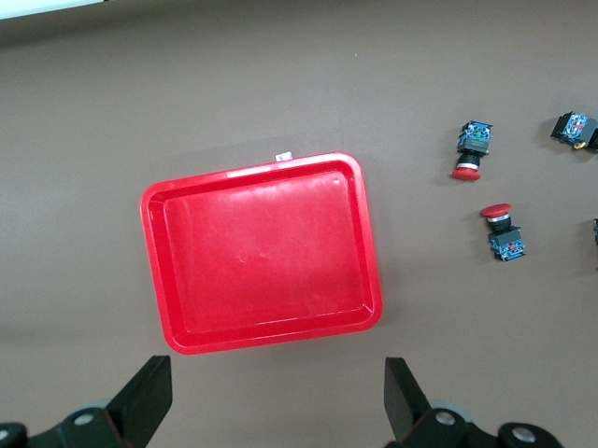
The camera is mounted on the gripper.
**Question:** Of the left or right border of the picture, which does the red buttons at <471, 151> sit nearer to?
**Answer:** right

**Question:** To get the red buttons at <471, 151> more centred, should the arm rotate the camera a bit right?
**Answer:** yes

